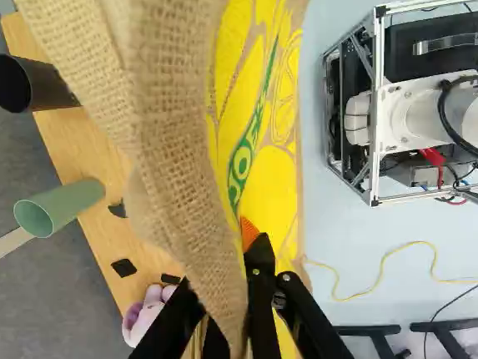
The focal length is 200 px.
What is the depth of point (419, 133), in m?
0.512
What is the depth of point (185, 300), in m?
0.109
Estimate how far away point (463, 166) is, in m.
0.643
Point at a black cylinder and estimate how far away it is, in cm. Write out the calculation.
Position in the image: (22, 84)
Endpoints: (32, 60), (32, 110)
Size in the image = 110 - 60 = 50 px
True size ≈ 7.8 cm
Depth = focal length × true size / size in the image = 200 × 7.8 / 50 = 31.2 cm
